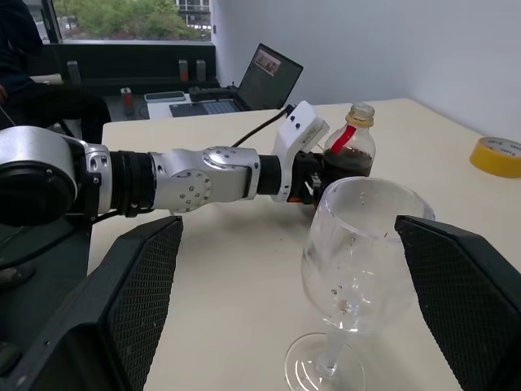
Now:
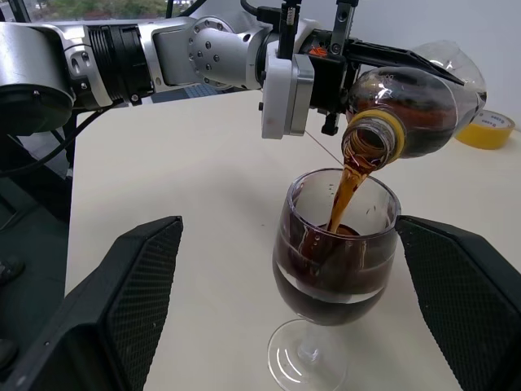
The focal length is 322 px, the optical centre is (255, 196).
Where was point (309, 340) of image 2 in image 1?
[328, 354]
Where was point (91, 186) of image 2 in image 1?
hidden
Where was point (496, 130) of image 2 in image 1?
[516, 159]
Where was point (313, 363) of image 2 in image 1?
[331, 378]
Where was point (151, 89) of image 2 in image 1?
moved
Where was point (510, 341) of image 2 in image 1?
on the gripper
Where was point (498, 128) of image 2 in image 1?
[517, 156]
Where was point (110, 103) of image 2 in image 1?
moved
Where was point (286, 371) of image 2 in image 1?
[304, 384]
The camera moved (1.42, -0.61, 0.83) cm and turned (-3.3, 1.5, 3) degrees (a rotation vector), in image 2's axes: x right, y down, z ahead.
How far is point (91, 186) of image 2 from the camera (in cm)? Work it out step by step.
In image 1: hidden, so can't triangulate
Depth ≈ 40.2 cm
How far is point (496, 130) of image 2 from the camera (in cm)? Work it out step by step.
In image 1: (516, 159)
Lens distortion: too large to triangulate
Depth ≈ 52.0 cm
